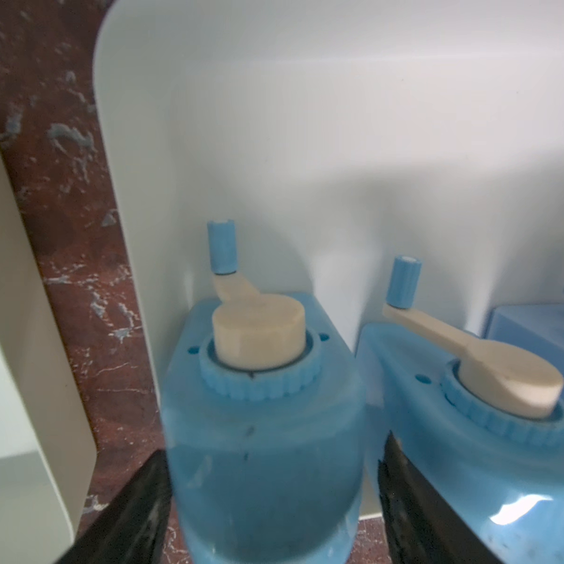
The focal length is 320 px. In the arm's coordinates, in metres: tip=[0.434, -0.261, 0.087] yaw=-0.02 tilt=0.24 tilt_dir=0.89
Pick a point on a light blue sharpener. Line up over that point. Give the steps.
Light blue sharpener: at (265, 414)
Going straight down, the gripper lands at: (275, 459)
Error right in the picture: about -0.005 m
Error up in the picture: about 0.027 m
Picture right, in the arm's axes = (cos(yaw), sin(yaw)) = (cos(-0.02), sin(-0.02)) = (1.000, -0.020)
Picture up, in the arm's axes = (-sin(yaw), cos(yaw)) = (0.020, 1.000)
Move = error right * picture right + error up * picture up = -0.005 * (1.000, -0.020) + 0.027 * (0.020, 1.000) = (-0.004, 0.027) m
Target = tip + move = (0.434, -0.261) + (-0.004, 0.027) = (0.430, -0.234) m
Length of the move = sqrt((-0.004)^2 + 0.027^2) = 0.027 m
Lined up to begin with (within 0.02 m)? 0.027 >= 0.02, so no
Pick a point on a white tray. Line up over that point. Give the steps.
White tray: at (361, 146)
Going straight down, the gripper lands at: (275, 459)
Error right in the picture: about 0.045 m
Error up in the picture: about 0.088 m
Picture right, in the arm's axes = (cos(yaw), sin(yaw)) = (cos(-0.02), sin(-0.02)) = (1.000, -0.020)
Picture up, in the arm's axes = (-sin(yaw), cos(yaw)) = (0.020, 1.000)
Move = error right * picture right + error up * picture up = 0.045 * (1.000, -0.020) + 0.088 * (0.020, 1.000) = (0.047, 0.087) m
Target = tip + move = (0.434, -0.261) + (0.047, 0.087) = (0.481, -0.174) m
Length of the move = sqrt(0.047^2 + 0.087^2) = 0.099 m
Lined up to begin with (within 0.02 m)? 0.099 >= 0.02, so no
